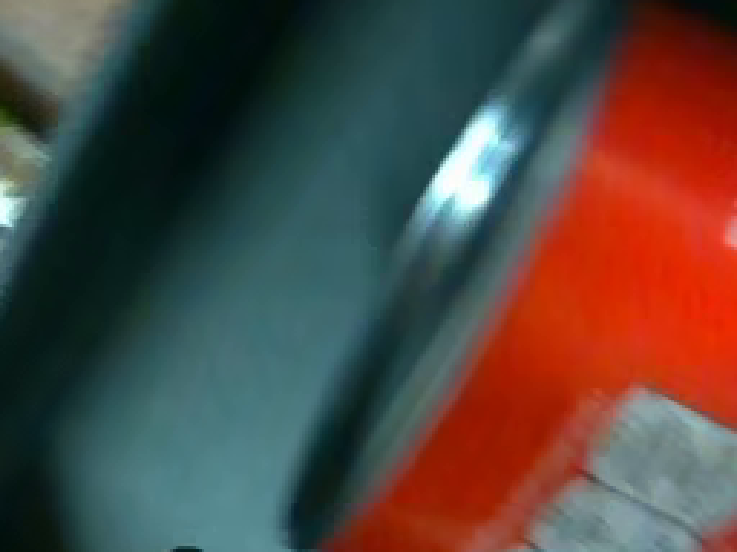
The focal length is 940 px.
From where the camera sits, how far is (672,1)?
13.7cm

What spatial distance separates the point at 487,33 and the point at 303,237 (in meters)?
0.04

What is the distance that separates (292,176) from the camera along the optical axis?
0.14 m

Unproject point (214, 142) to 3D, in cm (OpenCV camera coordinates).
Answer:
(-2.3, -2.0, 13.9)

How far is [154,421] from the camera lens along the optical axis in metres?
0.15

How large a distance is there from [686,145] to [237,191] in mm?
69

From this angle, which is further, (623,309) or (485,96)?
(485,96)

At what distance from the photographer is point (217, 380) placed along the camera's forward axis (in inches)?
5.79

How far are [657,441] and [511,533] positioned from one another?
1.5cm

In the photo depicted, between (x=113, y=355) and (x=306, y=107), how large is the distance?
49 mm

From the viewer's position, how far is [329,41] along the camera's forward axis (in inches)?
5.42

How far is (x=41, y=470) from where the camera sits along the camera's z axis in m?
0.15

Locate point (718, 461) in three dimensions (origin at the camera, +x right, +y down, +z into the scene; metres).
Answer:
(0.028, 0.016, 0.088)

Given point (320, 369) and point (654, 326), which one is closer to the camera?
point (654, 326)

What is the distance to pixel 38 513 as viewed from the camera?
151 millimetres

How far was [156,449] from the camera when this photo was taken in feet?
0.49

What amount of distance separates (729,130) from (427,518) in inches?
1.74

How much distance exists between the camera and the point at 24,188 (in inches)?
5.04

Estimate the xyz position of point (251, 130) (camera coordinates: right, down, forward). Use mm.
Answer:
(-18, -22, 140)

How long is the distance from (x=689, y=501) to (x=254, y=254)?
0.07 meters

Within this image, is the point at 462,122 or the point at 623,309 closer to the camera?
the point at 623,309
